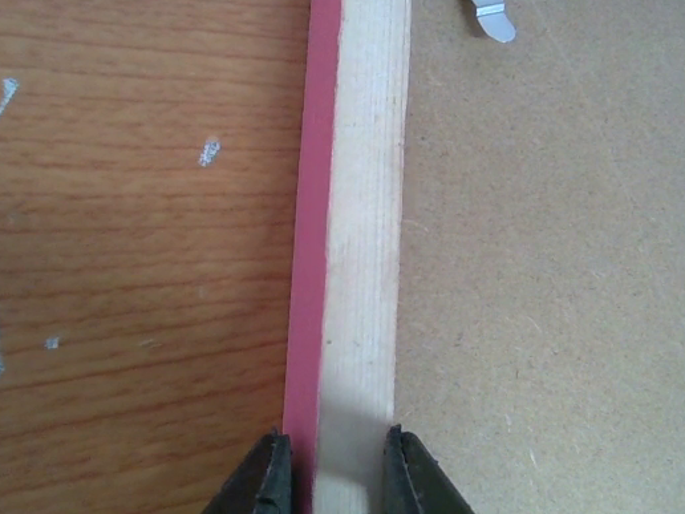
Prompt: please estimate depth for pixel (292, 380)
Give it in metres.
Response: 0.096 metres

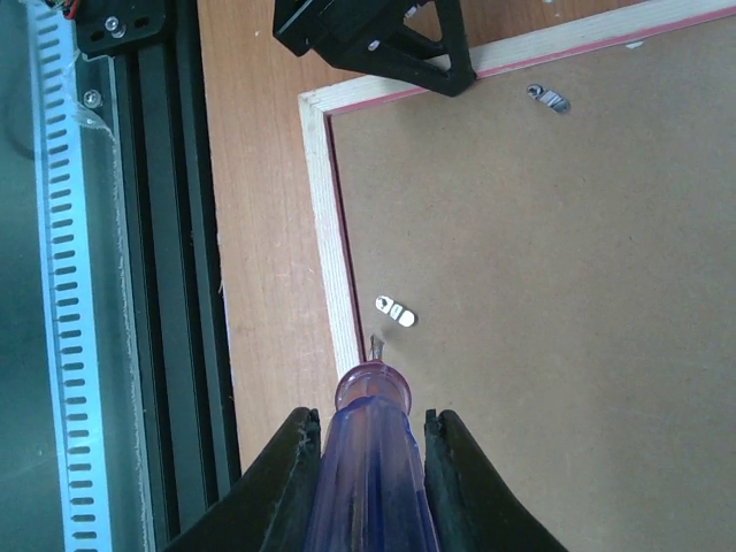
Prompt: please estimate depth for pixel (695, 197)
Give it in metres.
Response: 0.217 metres

